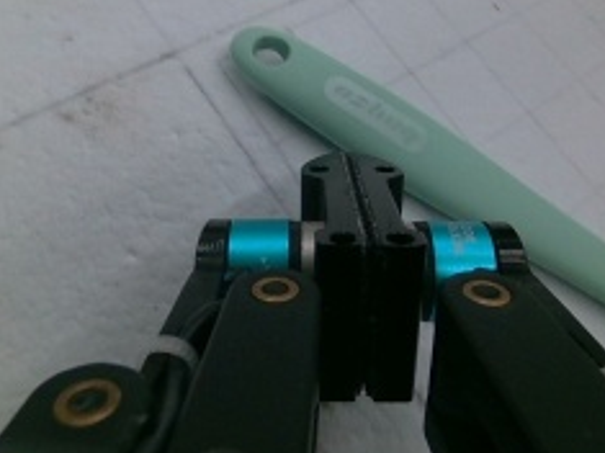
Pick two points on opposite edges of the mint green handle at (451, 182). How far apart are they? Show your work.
Physical size: about 1.3 cm
Edges: (435, 207), (472, 151)
Size in pixels = sqrt((472 - 435)^2 + (207 - 151)^2) = 67 px
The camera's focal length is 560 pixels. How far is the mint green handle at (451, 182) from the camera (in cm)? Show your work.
Distance from the camera = focal length * physical size / size in pixels = 560 * 1.3 / 67 = 10.9 cm
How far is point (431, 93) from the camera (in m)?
0.131
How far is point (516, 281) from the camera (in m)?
0.069
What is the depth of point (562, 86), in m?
0.140
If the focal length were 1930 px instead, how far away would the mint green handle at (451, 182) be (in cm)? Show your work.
Distance from the camera = focal length * physical size / size in pixels = 1930 * 1.3 / 67 = 37.4 cm
